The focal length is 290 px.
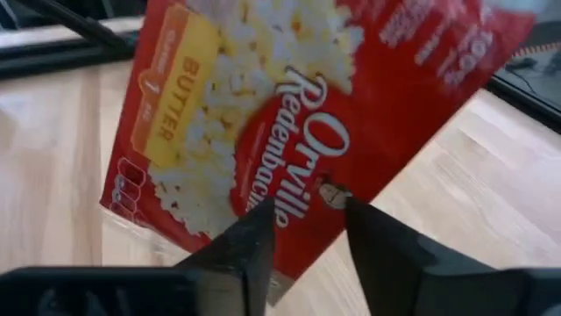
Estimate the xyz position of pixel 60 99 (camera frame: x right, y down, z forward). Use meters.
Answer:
(-0.306, -0.082, 0.388)

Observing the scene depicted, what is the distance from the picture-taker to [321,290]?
22.2 cm

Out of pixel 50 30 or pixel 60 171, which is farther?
pixel 50 30

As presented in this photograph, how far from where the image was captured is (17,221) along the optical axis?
0.852 feet

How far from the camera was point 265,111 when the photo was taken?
108 mm

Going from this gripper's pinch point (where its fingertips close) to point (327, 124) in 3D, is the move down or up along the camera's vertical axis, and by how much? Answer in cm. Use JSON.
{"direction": "up", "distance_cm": 3.1}

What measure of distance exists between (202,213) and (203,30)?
0.08m

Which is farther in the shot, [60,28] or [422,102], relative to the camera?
[60,28]

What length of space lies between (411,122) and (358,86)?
0.02 metres

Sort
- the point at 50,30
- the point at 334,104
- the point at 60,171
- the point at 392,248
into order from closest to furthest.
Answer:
the point at 392,248 < the point at 334,104 < the point at 60,171 < the point at 50,30

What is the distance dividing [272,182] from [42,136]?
36.1 centimetres

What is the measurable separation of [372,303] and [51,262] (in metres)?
0.27

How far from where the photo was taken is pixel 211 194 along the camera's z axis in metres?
0.13

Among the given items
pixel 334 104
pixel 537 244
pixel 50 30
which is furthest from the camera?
pixel 50 30

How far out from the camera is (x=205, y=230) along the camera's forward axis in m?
0.14

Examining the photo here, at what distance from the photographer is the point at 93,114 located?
367 mm

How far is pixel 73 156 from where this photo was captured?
0.32 metres

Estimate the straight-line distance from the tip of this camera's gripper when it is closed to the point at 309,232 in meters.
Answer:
0.01

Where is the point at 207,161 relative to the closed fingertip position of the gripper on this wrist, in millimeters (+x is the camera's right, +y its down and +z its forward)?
(-43, -17, 16)

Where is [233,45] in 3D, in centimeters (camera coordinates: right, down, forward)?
(-1.8, -4.2, 10.4)

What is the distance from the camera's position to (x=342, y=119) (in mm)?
96

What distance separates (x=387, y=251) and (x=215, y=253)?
0.04 meters

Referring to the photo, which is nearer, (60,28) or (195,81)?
(195,81)

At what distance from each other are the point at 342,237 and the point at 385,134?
181 mm

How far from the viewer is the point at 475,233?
0.26 meters

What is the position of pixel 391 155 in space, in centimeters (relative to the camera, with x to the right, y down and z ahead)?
(3.6, -0.1, 9.5)

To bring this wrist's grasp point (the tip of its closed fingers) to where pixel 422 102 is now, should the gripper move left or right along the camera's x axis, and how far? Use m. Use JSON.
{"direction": "right", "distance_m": 0.032}
